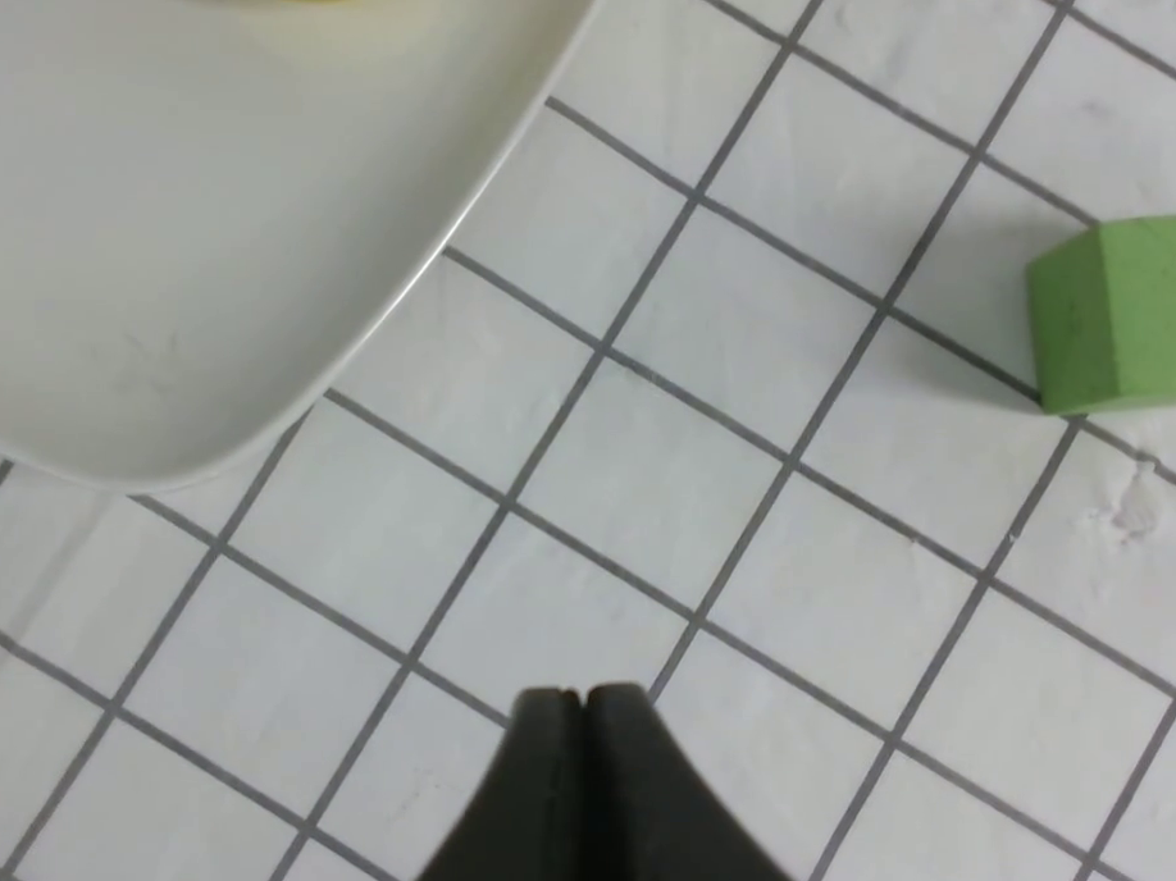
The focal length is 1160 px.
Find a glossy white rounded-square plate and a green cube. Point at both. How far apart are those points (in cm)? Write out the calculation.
Glossy white rounded-square plate: at (81, 205), depth ~ 25.0 cm
Green cube: at (1157, 295), depth ~ 22.2 cm
Difference across the image ~ 21.7 cm
Depth difference = 25.0 - 22.2 = 2.8 cm
Total distance = sqrt(difference across the image**2 + depth difference**2) = sqrt(21.7**2 + 2.8**2) = 21.9 cm
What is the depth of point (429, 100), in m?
0.254
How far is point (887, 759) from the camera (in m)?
0.249
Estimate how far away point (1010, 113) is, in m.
0.262
